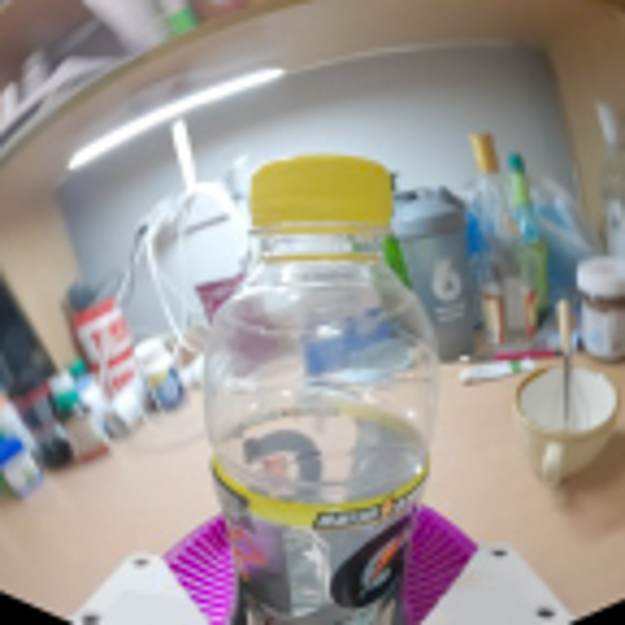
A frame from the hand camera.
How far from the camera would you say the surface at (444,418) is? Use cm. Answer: 37.5 cm
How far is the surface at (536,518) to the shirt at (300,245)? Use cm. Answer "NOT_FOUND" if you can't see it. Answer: NOT_FOUND
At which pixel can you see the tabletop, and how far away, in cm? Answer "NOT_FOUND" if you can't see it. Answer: (488,475), 27.6 cm
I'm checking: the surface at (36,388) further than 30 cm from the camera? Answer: yes
